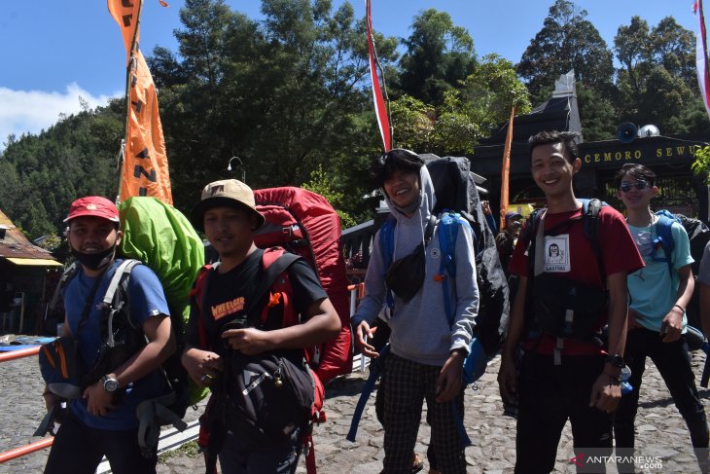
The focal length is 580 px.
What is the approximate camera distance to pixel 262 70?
80.0ft

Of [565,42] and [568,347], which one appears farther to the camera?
[565,42]

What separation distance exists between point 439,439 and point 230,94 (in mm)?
24150

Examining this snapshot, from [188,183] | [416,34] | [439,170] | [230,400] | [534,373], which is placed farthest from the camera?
[416,34]

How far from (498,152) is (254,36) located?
12.2m

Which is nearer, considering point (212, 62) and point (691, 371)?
point (691, 371)

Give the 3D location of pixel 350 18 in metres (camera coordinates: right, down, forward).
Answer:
(-0.20, -9.80, 26.11)

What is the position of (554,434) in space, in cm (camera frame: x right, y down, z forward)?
(88, 87, 255)

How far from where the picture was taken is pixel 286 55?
24203mm

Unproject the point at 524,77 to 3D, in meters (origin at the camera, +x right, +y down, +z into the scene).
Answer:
(17.05, -16.02, 58.28)

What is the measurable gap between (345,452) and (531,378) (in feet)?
7.26

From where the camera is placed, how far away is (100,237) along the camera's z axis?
103 inches

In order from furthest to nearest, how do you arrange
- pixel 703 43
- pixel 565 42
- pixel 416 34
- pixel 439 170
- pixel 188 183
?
pixel 565 42 > pixel 416 34 > pixel 188 183 > pixel 703 43 > pixel 439 170

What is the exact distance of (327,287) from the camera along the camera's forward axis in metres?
2.79

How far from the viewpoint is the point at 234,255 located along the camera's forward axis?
2.37 metres

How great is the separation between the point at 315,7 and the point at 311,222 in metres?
25.3

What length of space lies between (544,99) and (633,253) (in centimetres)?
4484

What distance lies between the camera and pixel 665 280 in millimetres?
3635

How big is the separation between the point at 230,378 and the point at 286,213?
934 millimetres

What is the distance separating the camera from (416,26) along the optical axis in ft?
120

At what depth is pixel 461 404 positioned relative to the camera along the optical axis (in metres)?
3.12

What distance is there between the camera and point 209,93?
25.8 metres

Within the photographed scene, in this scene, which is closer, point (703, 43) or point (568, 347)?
point (568, 347)
